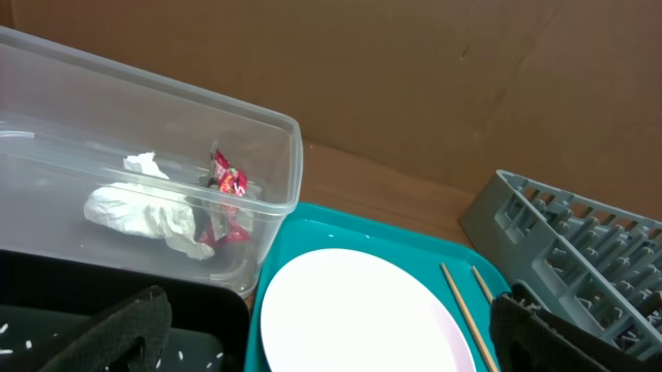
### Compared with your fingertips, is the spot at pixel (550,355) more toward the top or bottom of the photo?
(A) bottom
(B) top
A

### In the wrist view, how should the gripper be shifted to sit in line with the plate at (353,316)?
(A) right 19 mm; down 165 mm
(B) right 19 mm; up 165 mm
A

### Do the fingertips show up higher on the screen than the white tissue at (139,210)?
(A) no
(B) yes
A

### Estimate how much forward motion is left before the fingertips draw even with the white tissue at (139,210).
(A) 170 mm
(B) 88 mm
A

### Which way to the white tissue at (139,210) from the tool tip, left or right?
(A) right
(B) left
B

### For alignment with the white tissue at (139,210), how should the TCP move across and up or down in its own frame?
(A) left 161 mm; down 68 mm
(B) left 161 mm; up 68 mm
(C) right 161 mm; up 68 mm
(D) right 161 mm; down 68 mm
A

